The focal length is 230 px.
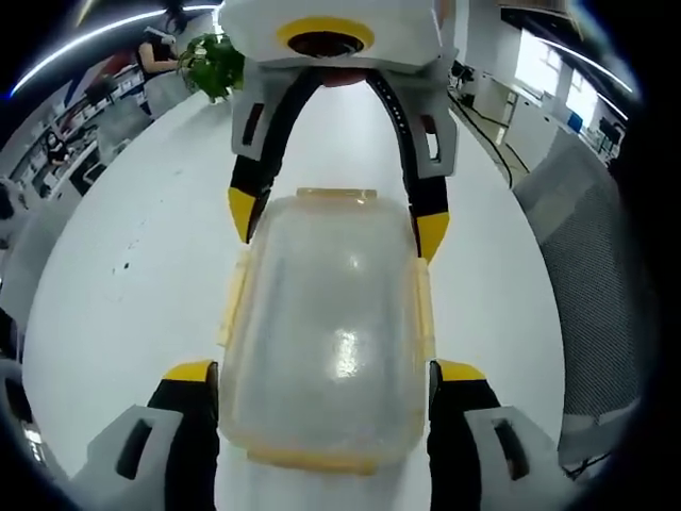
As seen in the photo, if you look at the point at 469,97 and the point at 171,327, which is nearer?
the point at 171,327

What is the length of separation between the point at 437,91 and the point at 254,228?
0.486 ft

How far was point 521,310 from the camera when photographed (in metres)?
0.178

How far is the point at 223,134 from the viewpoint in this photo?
0.408 metres

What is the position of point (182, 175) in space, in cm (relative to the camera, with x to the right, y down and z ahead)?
(-28.2, -15.5, 33.3)

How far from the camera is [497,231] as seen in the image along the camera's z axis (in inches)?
9.31

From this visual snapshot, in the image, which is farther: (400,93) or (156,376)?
(156,376)

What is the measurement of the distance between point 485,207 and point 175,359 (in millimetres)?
422

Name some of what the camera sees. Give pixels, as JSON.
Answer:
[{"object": "white table", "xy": [128, 276]}, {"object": "green plant", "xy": [213, 63]}, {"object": "yellow latches", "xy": [424, 309]}]

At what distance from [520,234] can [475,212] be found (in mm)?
82

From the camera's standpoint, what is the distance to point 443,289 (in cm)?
19.9

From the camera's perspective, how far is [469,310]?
0.185 meters

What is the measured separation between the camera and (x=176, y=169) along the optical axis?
34.9 centimetres

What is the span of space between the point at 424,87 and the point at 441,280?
17.5 cm

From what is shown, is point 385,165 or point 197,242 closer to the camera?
point 197,242

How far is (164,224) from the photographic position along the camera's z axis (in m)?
0.266

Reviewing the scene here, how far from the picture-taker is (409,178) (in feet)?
0.372

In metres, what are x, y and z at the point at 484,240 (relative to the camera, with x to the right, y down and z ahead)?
(0.185, -0.022, 0.230)
